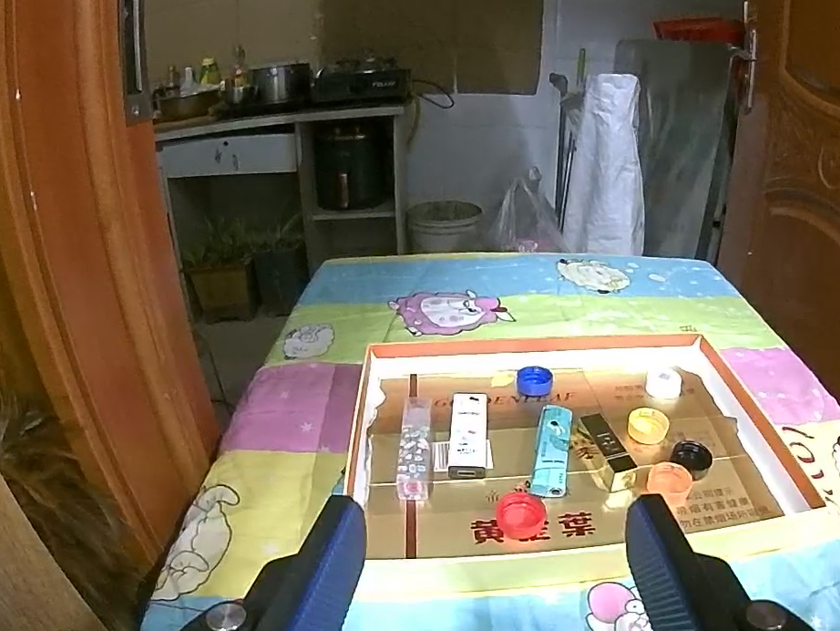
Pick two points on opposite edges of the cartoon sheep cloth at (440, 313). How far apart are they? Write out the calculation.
True size ~ 11.6 cm
Edge pixels: (398, 315), (508, 311)
Size in the image = sqrt((508 - 398)**2 + (315 - 311)**2) = 110 px
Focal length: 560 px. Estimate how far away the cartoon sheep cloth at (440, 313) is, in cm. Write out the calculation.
Depth = focal length * true size / size in the image = 560 * 11.6 / 110 = 59.1 cm
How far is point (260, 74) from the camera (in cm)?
159.4
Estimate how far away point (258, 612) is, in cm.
7.7
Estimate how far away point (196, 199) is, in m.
1.765
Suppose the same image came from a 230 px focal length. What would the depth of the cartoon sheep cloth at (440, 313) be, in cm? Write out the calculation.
Depth = focal length * true size / size in the image = 230 * 11.6 / 110 = 24.3 cm
